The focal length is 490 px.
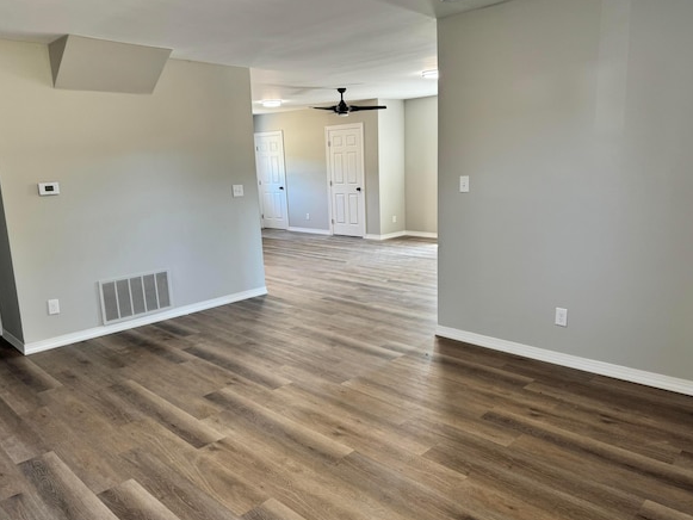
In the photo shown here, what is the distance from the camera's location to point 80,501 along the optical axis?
2.15 meters

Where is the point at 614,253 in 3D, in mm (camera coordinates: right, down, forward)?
(1661, -41, 3046)

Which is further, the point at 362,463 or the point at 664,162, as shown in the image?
the point at 664,162

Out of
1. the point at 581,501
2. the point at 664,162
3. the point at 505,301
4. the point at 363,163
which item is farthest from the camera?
the point at 363,163

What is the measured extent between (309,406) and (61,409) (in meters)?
1.53

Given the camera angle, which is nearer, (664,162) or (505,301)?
(664,162)

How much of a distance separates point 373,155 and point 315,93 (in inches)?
71.5

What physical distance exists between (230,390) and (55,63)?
111 inches

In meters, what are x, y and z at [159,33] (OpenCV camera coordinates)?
(-1.38, -1.67, 3.57)

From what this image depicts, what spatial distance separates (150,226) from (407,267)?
11.0ft

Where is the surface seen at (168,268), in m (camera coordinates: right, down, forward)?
(-1.73, 0.09, 4.74)

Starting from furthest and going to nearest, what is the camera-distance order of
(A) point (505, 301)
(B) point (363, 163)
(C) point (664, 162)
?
(B) point (363, 163) → (A) point (505, 301) → (C) point (664, 162)

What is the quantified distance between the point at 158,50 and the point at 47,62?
0.84 meters

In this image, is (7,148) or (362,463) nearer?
(362,463)

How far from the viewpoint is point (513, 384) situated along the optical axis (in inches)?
123

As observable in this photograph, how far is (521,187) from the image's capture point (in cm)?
338

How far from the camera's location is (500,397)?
2.95 m

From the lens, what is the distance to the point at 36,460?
247 cm

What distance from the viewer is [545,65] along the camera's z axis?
10.3 ft

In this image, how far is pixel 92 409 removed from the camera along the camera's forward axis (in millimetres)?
2991

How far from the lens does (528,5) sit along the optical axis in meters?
3.13

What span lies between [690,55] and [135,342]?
14.2ft

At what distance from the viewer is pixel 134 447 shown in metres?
2.56
